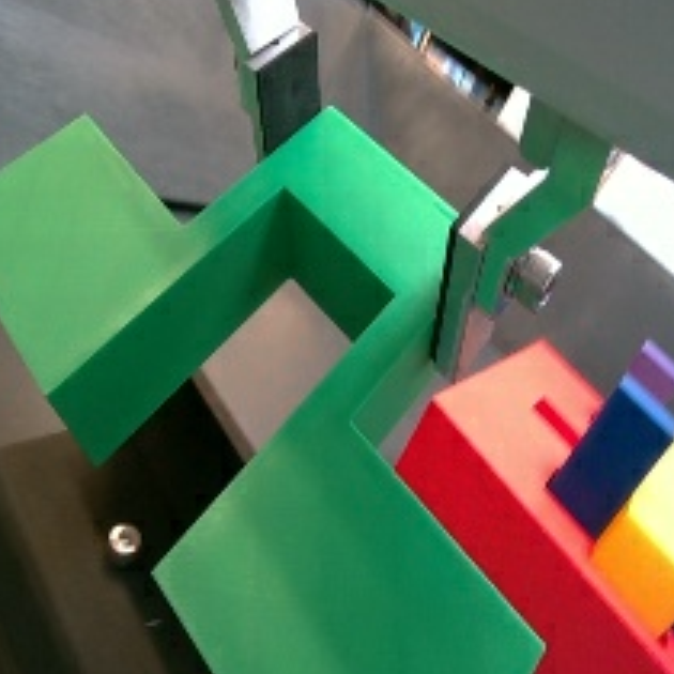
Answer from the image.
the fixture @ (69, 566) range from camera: 0.162 meters
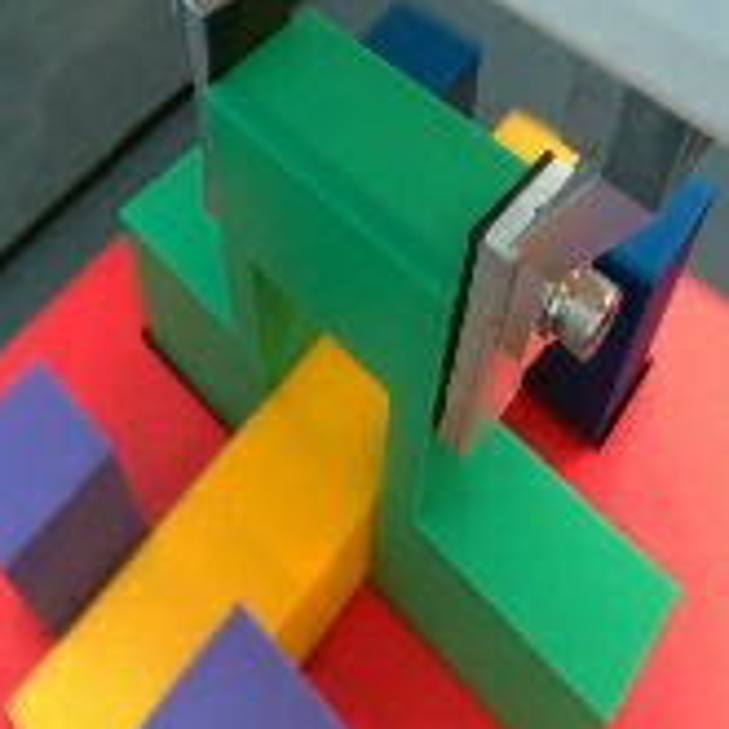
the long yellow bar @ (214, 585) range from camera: 0.160 meters
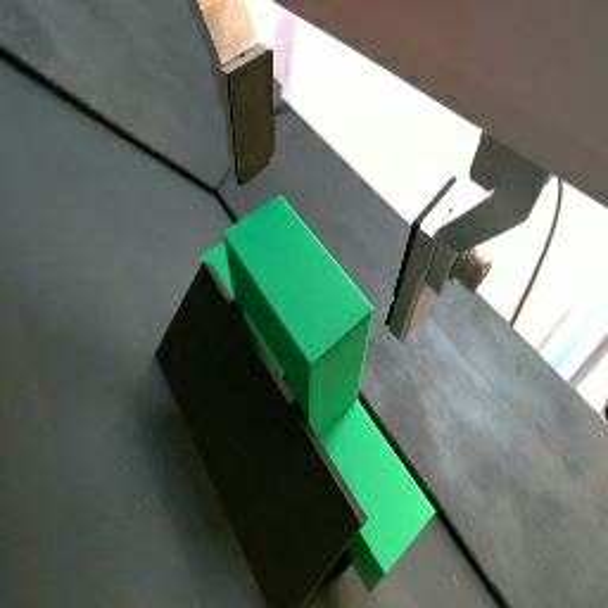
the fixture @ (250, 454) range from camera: 0.161 meters
